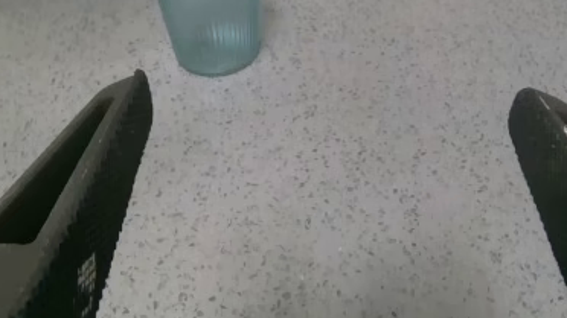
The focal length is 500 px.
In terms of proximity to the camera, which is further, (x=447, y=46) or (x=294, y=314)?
(x=447, y=46)

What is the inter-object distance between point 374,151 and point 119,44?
0.241 m

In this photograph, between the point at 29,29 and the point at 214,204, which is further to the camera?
the point at 29,29

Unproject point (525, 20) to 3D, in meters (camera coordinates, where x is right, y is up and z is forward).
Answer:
(0.219, 0.125, 0.436)

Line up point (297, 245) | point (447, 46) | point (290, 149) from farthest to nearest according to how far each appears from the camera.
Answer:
1. point (447, 46)
2. point (290, 149)
3. point (297, 245)

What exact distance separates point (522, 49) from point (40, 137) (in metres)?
0.389

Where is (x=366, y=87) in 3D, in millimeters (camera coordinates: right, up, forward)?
(65, 56, 383)

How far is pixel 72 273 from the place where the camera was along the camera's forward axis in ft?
0.266

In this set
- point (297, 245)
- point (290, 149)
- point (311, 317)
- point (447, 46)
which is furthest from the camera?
point (447, 46)

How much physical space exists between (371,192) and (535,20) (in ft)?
0.831

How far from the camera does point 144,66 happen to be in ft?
1.337

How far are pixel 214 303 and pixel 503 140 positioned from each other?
22.4 centimetres

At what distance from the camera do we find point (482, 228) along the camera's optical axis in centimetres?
30.1

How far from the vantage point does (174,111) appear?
0.373 metres

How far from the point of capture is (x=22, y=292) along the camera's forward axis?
7.0 cm

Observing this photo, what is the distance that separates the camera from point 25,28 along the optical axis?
44.4cm

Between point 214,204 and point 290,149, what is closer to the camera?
point 214,204

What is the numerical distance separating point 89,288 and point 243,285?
8.01 inches

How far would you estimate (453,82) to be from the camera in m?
0.384

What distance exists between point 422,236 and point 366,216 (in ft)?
0.116

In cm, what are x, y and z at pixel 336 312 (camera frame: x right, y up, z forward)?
(2.8, -8.2, 27.2)

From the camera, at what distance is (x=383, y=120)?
1.185 ft

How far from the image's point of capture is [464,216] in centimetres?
30.7
